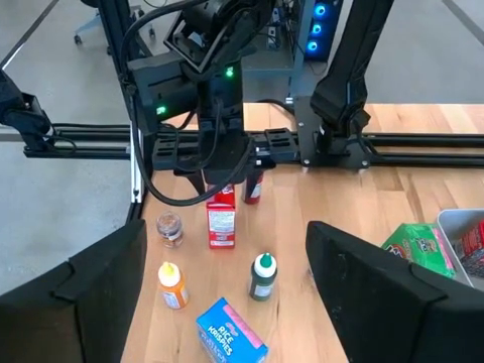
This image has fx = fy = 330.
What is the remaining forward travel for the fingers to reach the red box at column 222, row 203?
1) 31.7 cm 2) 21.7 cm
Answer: 1
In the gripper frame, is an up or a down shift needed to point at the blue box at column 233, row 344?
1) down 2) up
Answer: 1
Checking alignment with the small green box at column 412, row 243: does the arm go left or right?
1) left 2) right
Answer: 2
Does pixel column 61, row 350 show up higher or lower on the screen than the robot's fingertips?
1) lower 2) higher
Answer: 1
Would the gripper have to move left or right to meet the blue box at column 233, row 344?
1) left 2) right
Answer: 2
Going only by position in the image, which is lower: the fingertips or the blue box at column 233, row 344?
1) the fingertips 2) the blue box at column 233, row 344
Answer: 2
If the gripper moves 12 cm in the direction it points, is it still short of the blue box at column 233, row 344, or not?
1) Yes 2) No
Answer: 1
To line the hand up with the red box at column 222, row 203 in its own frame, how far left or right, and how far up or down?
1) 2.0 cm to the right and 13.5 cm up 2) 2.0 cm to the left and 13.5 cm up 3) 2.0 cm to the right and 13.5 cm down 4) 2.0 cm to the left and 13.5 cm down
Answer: 3
